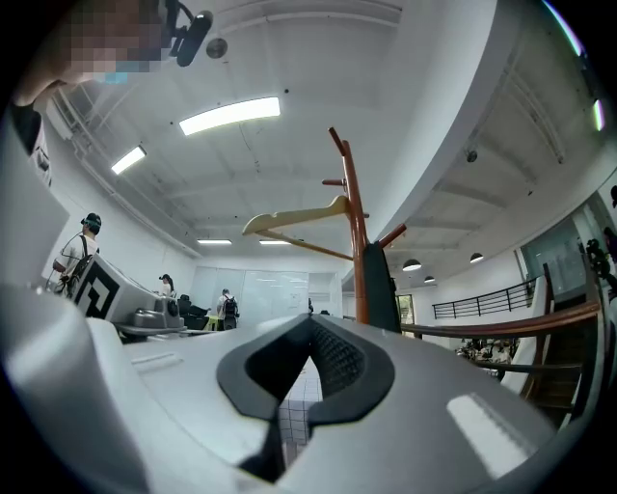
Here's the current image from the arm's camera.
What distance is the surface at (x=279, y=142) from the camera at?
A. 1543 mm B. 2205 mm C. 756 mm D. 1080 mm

B. 2205 mm

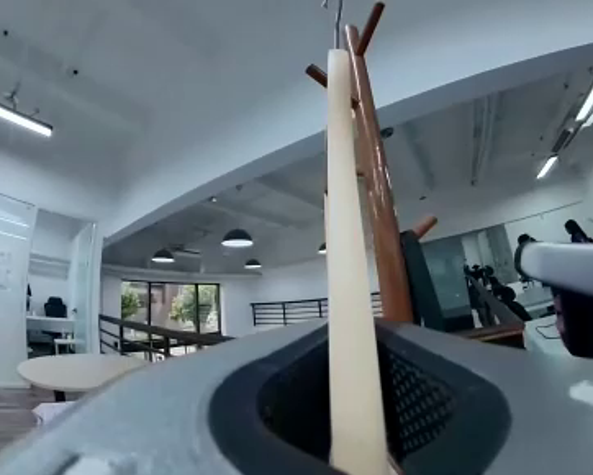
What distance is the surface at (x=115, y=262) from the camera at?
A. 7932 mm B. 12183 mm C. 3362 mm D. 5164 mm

D. 5164 mm

